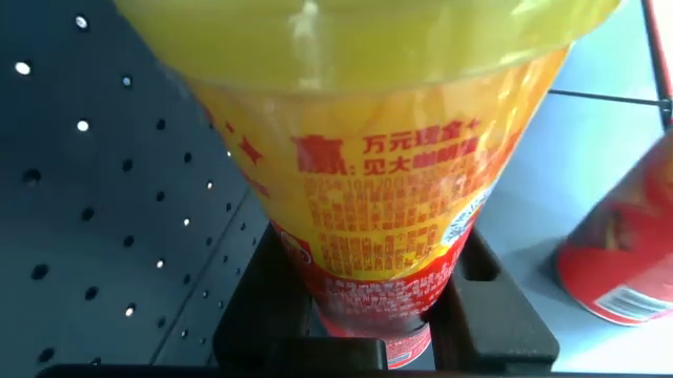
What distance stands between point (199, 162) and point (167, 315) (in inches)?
3.32

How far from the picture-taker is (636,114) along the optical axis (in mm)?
308

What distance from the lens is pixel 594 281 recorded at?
0.657 ft

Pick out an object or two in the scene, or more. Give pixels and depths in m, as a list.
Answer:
- red can [626, 257]: 0.174 m

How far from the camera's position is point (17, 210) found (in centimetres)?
10.7

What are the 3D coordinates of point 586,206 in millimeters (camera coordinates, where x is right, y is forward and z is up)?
(193, 265, -11)

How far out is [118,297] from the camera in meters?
0.151

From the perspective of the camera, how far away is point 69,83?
114 mm

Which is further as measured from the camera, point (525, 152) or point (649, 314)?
point (525, 152)

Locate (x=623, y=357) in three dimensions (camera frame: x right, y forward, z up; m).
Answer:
(0.170, 0.203, -0.099)

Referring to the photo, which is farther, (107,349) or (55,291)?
(107,349)

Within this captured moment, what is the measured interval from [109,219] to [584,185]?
1.057 feet

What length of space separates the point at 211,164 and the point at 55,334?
0.102m

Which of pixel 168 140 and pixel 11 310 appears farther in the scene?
pixel 168 140

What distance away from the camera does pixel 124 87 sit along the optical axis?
133mm

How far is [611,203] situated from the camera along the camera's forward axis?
0.180 metres

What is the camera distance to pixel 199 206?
0.190m

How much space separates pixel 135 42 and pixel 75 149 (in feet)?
0.156
